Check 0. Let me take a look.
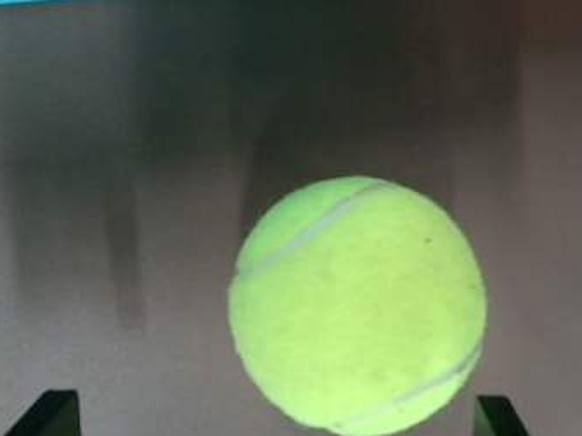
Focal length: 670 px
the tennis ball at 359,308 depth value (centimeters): 15.2
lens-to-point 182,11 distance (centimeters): 19.7
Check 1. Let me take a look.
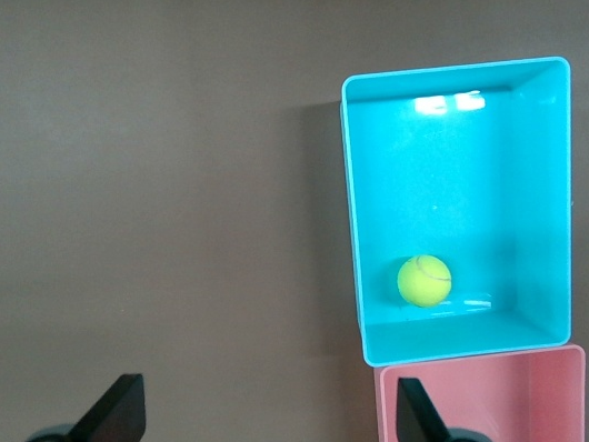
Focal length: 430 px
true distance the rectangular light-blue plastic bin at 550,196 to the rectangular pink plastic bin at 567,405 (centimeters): 26.5
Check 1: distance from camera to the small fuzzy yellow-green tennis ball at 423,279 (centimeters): 52.8
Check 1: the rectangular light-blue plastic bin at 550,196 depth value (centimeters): 49.0
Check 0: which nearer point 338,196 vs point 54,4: point 338,196
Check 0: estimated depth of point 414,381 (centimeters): 15.6
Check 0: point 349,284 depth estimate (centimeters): 15.2
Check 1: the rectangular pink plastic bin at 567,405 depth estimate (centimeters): 51.9
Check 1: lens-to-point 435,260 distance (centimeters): 54.1
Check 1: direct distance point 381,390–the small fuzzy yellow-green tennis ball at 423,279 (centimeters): 14.4
